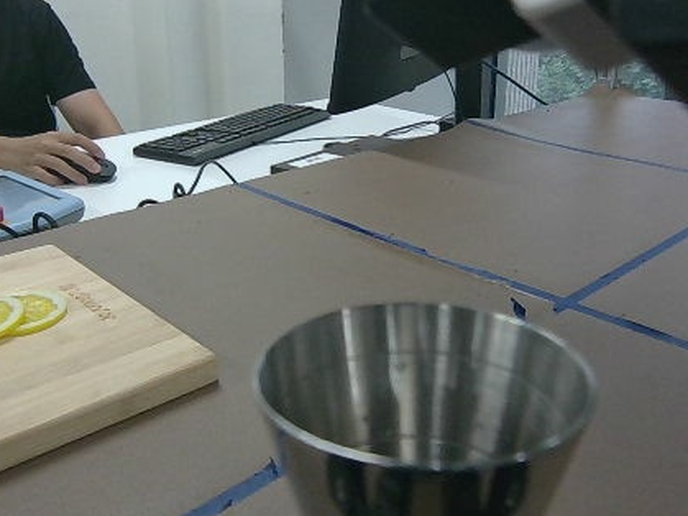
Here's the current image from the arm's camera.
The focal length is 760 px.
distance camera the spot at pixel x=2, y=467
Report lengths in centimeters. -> The distance from the camera to the spot at pixel x=2, y=467 is 37.5 centimeters.
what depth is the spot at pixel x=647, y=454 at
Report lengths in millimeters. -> Seen from the camera, the spot at pixel x=647, y=454 lies at a depth of 389 millimeters.
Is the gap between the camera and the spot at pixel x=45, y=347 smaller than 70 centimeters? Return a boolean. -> True
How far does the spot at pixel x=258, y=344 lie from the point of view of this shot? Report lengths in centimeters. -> The spot at pixel x=258, y=344 lies at roughly 49.5 centimeters from the camera.
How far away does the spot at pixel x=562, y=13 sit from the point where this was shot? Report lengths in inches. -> From the lens, the spot at pixel x=562, y=13 is about 3.8 inches away.
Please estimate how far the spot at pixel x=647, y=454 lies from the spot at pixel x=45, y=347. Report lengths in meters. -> The segment joining the spot at pixel x=647, y=454 and the spot at pixel x=45, y=347 has a length of 0.338 meters.
